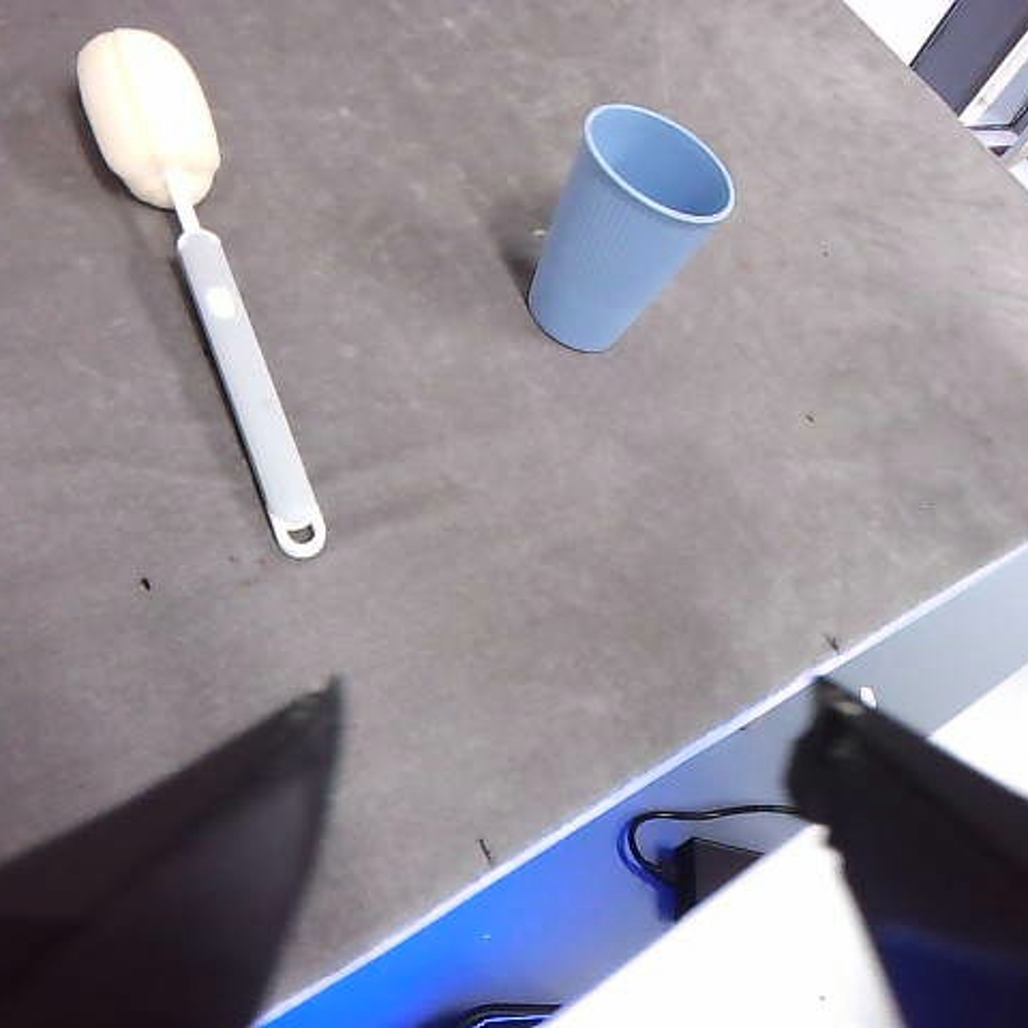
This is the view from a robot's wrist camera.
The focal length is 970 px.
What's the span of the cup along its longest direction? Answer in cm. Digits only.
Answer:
12.4
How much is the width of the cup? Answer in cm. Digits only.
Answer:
7.2
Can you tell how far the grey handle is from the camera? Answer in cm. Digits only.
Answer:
39.2
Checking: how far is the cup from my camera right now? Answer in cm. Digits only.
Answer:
51.2
